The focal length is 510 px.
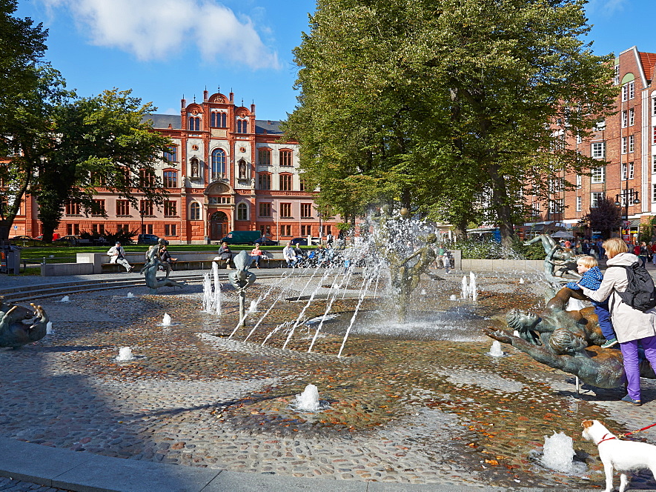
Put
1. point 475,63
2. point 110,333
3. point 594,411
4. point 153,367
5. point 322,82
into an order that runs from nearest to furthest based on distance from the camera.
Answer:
point 594,411 < point 153,367 < point 110,333 < point 475,63 < point 322,82

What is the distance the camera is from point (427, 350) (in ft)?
28.1

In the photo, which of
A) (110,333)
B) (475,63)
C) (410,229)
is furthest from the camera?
(475,63)

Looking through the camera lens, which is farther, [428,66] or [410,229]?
[428,66]

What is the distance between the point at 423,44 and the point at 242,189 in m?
44.5

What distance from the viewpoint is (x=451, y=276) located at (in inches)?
963

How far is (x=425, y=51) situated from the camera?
877 inches

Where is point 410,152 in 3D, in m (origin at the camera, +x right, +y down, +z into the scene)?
(4.33, -4.93, 26.76)

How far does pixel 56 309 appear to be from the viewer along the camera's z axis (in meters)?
13.8

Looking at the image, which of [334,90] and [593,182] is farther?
[593,182]

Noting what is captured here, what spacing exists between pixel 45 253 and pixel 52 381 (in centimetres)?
2718

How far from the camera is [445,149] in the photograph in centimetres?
2544

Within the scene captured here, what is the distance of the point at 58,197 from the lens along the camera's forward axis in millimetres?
41098

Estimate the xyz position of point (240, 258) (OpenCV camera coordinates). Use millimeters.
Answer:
(-1954, 290, 11517)

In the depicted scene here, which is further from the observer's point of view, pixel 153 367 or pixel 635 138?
pixel 635 138

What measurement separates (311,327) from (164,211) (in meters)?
54.9

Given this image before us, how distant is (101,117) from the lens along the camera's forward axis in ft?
131

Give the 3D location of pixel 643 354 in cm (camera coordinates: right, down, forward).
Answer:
(337, 116, 536)

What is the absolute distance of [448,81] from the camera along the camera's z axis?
24973mm

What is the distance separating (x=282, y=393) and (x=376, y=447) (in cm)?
190

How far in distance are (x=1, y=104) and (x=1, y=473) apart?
32.1m

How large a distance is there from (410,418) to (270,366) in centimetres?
286

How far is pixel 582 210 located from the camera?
5678cm
